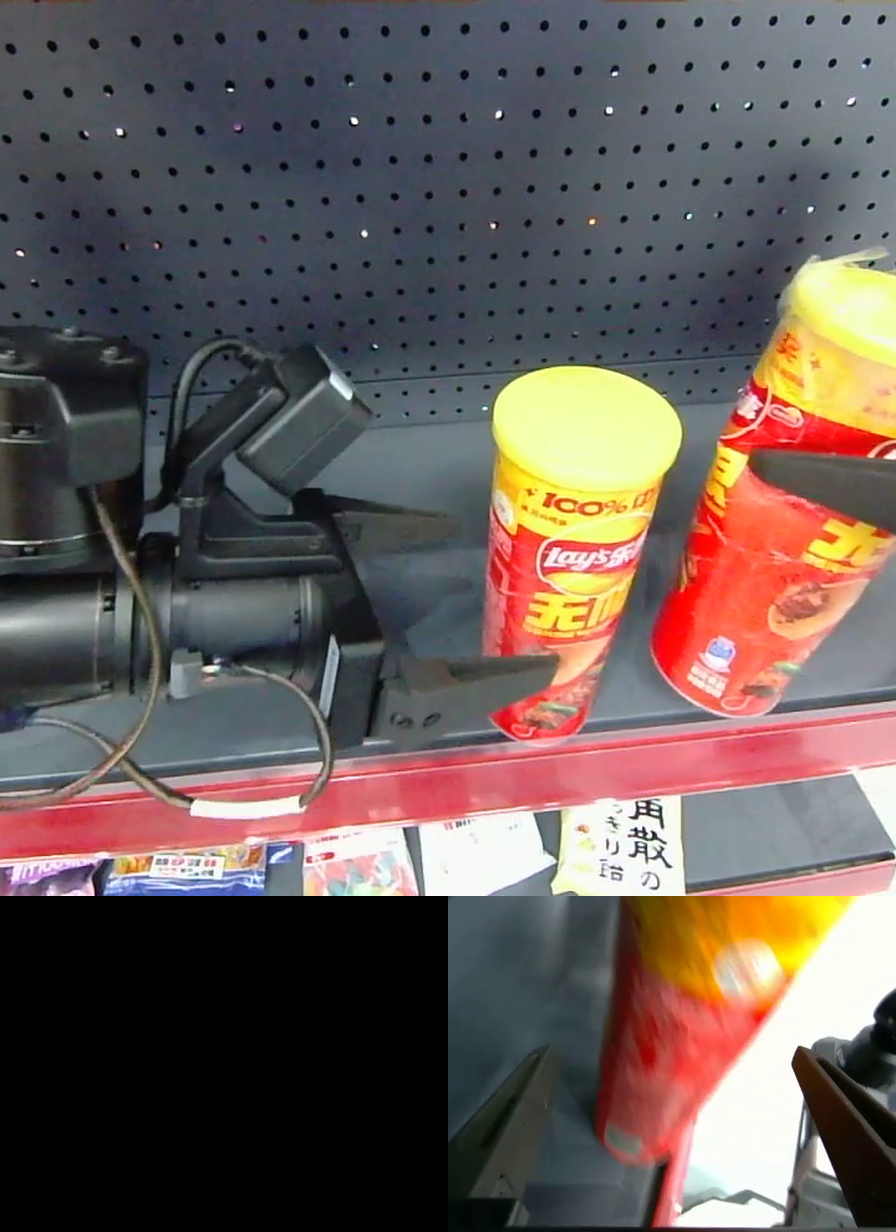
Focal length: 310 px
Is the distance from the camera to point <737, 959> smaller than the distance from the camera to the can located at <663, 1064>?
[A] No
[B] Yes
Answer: [B]
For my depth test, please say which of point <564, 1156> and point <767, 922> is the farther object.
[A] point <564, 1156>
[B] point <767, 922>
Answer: [A]
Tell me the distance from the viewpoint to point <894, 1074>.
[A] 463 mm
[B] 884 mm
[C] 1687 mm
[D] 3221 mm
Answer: [A]
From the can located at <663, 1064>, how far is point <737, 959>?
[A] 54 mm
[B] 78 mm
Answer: [A]
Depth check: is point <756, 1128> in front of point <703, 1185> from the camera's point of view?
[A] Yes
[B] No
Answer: [B]
